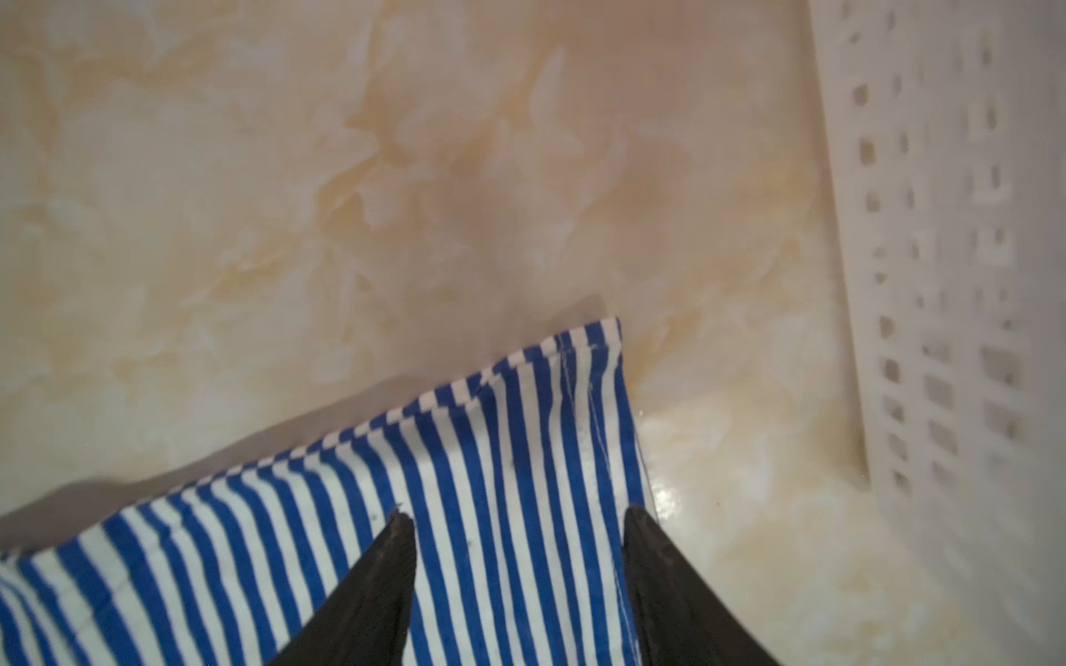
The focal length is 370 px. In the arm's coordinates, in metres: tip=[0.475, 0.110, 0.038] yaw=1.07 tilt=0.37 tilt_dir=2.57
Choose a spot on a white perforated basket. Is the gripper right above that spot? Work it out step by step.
White perforated basket: pixel (960, 452)
Where the gripper would land: (511, 479)
Error right in the image ~ 0.099 m
Error up in the image ~ 0.023 m
Image right, in the arm's axes = (cos(yaw), sin(yaw)) = (cos(1.07), sin(1.07)) = (0.480, 0.877)
Image up, in the arm's axes = (-sin(yaw), cos(yaw)) = (-0.877, 0.480)
Move = error right * image right + error up * image up = 0.099 * (0.480, 0.877) + 0.023 * (-0.877, 0.480) = (0.027, 0.098) m
New position = tip + move = (0.475, 0.110) + (0.027, 0.098) = (0.502, 0.208) m
Length of the move = sqrt(0.027**2 + 0.098**2) = 0.102 m
Lined up (within 0.02 m)? 0.102 >= 0.02, so no
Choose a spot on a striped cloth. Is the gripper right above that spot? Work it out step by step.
Striped cloth: pixel (197, 579)
Where the gripper would land: (511, 479)
Error right in the image ~ -0.097 m
Error up in the image ~ -0.029 m
Image right, in the arm's axes = (cos(yaw), sin(yaw)) = (cos(1.07), sin(1.07)) = (0.480, 0.877)
Image up, in the arm's axes = (-sin(yaw), cos(yaw)) = (-0.877, 0.480)
Move = error right * image right + error up * image up = -0.097 * (0.480, 0.877) + (-0.029) * (-0.877, 0.480) = (-0.021, -0.099) m
New position = tip + move = (0.475, 0.110) + (-0.021, -0.099) = (0.454, 0.011) m
Length of the move = sqrt((-0.021)**2 + (-0.099)**2) = 0.101 m
Lined up (within 0.02 m)? 0.101 >= 0.02, so no
